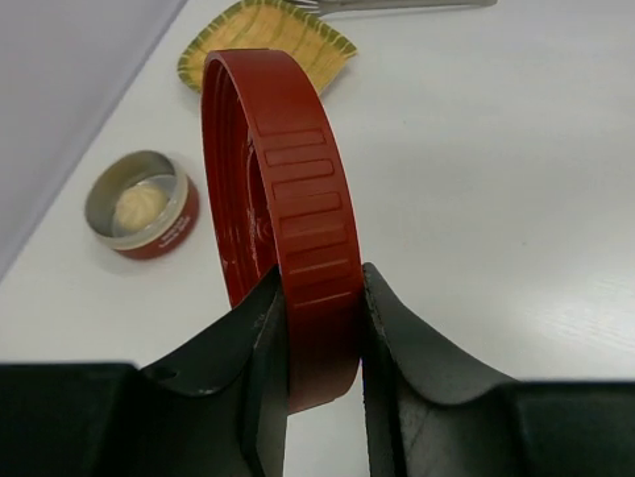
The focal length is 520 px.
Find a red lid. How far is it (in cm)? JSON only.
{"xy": [277, 178], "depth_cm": 11.6}
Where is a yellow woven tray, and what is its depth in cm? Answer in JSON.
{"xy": [258, 20], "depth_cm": 67.6}
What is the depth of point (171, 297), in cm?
53.0
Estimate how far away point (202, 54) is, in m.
0.669
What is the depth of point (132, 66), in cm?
72.6
